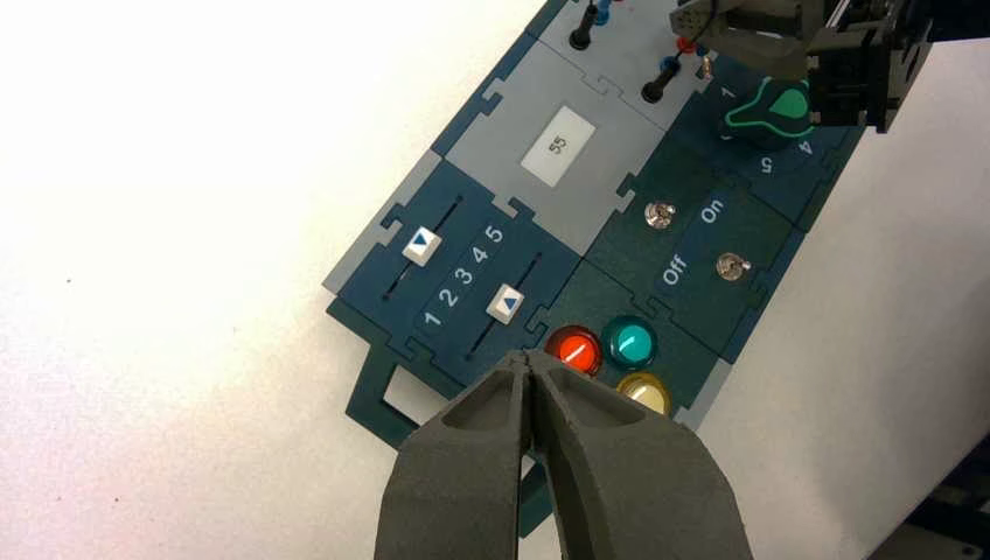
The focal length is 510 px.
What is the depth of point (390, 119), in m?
0.385
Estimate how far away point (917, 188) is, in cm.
43.9
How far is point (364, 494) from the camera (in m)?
0.344
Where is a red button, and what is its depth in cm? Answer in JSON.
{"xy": [572, 343], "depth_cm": 28.1}
